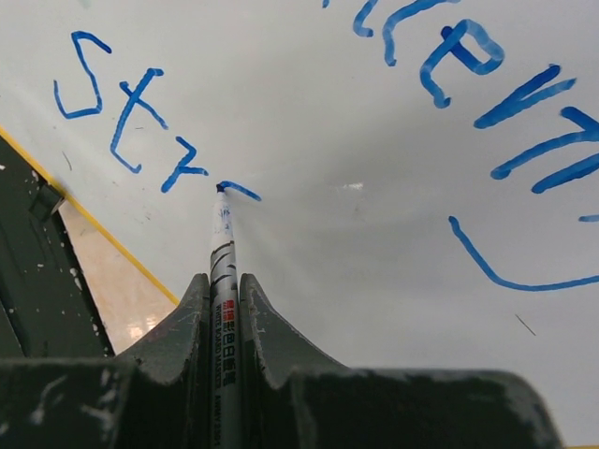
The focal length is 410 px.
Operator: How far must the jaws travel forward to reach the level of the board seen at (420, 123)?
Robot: 1.1 inches
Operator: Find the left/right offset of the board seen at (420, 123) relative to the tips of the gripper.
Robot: Right 2.4 inches
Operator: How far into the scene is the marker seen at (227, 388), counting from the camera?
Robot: 3.5 inches
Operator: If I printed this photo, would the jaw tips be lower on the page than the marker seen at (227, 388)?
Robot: No
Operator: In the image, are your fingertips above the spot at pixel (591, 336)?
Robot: Yes
